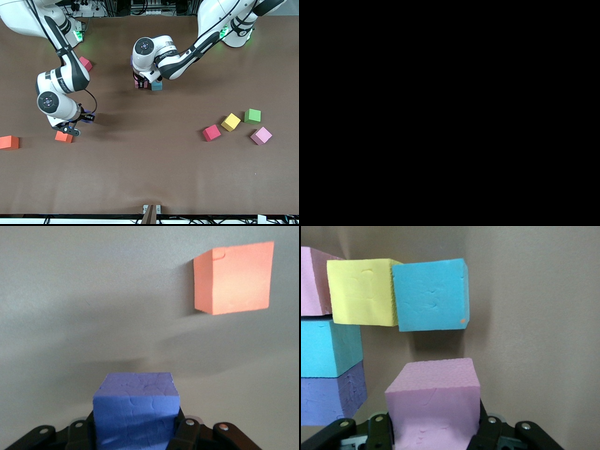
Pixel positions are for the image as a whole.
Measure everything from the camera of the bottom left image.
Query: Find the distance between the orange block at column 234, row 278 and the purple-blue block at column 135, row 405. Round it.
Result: 15 cm
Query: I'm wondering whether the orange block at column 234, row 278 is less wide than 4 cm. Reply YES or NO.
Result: NO
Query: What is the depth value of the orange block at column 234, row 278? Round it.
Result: 17 cm
